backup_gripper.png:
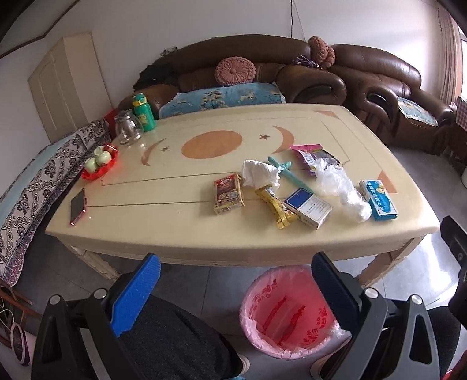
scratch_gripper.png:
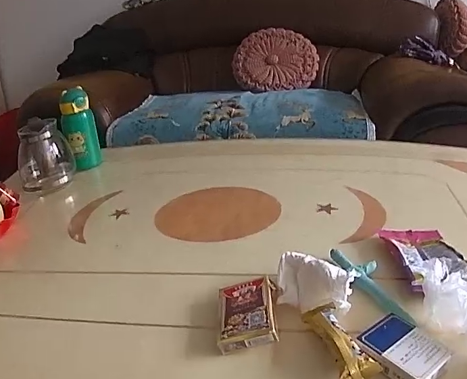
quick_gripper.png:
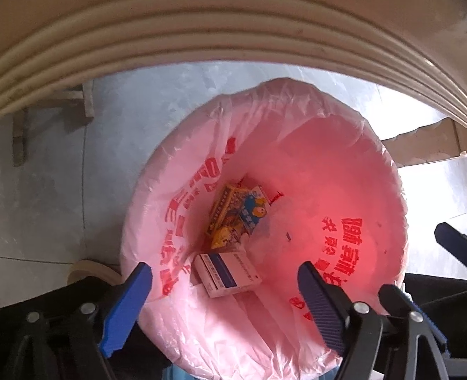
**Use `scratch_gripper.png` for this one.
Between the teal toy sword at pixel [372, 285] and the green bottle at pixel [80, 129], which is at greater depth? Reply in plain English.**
Comparing how far the teal toy sword at pixel [372, 285] and the green bottle at pixel [80, 129] are from the camera, the farther is the green bottle.

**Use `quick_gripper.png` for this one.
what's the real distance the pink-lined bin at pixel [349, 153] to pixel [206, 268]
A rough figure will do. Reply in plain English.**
Straight-line distance, the pink-lined bin at pixel [349, 153] to pixel [206, 268]: 217 millimeters.

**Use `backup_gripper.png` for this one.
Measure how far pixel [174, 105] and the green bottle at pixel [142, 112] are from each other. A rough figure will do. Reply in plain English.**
The direct distance between pixel [174, 105] and the green bottle at pixel [142, 112] works out to 599 millimeters.

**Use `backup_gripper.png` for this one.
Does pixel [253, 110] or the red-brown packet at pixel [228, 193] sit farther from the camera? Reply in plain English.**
Of pixel [253, 110] and the red-brown packet at pixel [228, 193], the one sitting further away is pixel [253, 110].

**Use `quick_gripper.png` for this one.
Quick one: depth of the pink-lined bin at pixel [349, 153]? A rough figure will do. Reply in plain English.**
The pink-lined bin at pixel [349, 153] sits 184 millimeters from the camera.

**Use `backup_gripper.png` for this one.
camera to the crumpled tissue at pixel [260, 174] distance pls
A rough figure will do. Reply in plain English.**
The distance between the camera and the crumpled tissue at pixel [260, 174] comes out to 402 millimeters.

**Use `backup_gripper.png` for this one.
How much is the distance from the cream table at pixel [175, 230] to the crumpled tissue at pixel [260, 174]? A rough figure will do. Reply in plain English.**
Going straight from the cream table at pixel [175, 230] to the crumpled tissue at pixel [260, 174] covers 215 millimeters.

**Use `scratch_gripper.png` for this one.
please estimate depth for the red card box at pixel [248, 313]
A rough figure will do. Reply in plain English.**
Judging by eye, the red card box at pixel [248, 313] is 416 millimeters from the camera.

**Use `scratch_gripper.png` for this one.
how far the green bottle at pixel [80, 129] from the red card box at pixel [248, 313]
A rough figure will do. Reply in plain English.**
A string stretched from the green bottle at pixel [80, 129] to the red card box at pixel [248, 313] would measure 696 millimeters.

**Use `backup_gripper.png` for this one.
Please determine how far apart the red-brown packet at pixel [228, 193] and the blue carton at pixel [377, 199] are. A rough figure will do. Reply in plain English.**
From the red-brown packet at pixel [228, 193] to the blue carton at pixel [377, 199] it is 332 millimeters.

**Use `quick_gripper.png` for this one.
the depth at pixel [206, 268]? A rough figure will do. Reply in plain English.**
Judging by eye, pixel [206, 268] is 264 millimeters from the camera.

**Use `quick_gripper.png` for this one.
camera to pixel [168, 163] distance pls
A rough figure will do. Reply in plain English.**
Along the camera's viewing axis, pixel [168, 163] is 133 millimeters out.

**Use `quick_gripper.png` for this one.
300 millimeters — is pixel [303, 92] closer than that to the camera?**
yes

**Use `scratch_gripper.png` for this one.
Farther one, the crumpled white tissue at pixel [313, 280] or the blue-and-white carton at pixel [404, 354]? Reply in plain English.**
Between the crumpled white tissue at pixel [313, 280] and the blue-and-white carton at pixel [404, 354], the greater distance from the camera belongs to the crumpled white tissue.

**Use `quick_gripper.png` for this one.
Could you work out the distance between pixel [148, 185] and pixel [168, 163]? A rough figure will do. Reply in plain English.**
The segment joining pixel [148, 185] and pixel [168, 163] has a length of 19 millimeters.

